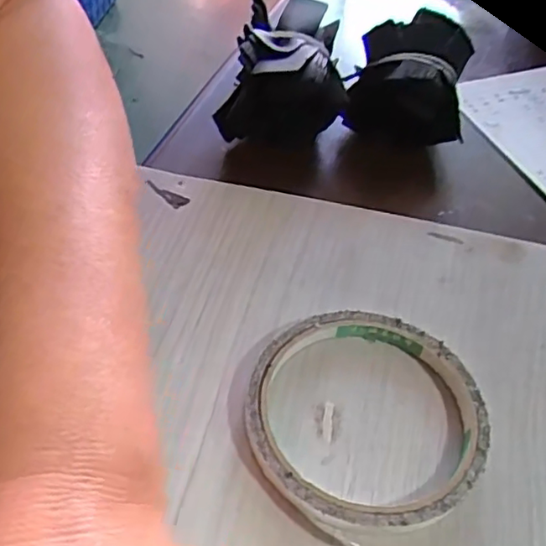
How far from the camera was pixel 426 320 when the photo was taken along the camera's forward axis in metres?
0.270

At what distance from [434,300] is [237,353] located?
0.094m

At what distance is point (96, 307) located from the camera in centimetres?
19.5

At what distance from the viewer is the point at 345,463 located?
8.77 inches

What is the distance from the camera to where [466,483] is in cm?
21.3

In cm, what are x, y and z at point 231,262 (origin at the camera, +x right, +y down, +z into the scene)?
(-1.9, -0.5, 27.9)

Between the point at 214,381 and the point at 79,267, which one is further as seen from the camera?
the point at 214,381

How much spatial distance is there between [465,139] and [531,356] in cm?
14.7

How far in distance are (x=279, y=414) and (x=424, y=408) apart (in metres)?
0.058

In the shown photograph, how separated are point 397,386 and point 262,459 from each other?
0.215 ft

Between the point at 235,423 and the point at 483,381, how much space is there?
0.334ft

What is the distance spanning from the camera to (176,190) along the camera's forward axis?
311 millimetres

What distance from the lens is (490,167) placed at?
0.371 m

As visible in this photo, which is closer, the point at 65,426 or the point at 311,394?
the point at 65,426

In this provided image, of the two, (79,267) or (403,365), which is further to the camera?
(403,365)

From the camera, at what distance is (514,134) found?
379mm

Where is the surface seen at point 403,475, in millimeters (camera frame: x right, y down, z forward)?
(47, 73, 221)

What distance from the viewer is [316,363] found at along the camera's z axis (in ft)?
0.813

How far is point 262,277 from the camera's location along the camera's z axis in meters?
0.275

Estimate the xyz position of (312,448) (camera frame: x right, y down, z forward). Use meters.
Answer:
(0.014, 0.064, 0.224)

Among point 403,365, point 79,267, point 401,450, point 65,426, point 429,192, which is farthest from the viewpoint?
point 429,192

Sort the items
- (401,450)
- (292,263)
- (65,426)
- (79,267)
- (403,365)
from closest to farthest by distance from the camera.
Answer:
(65,426) → (79,267) → (401,450) → (403,365) → (292,263)

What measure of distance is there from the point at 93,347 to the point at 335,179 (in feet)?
0.696
